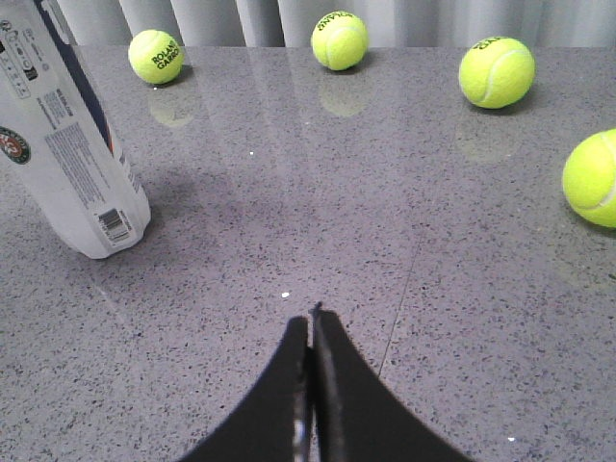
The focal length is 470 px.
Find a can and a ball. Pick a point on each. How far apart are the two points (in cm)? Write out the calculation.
Can: pixel (77, 163), depth ≈ 32.6 cm
Ball: pixel (592, 177), depth ≈ 30.5 cm
Gap across the image ≈ 34.1 cm
Depth gap = 32.6 - 30.5 = 2.1 cm
Straight-line distance = √(gap across the image² + depth gap²) = √(34.1² + 2.1²) = 34.2 cm
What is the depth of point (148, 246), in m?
0.39
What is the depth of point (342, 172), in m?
0.42
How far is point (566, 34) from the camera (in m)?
0.54
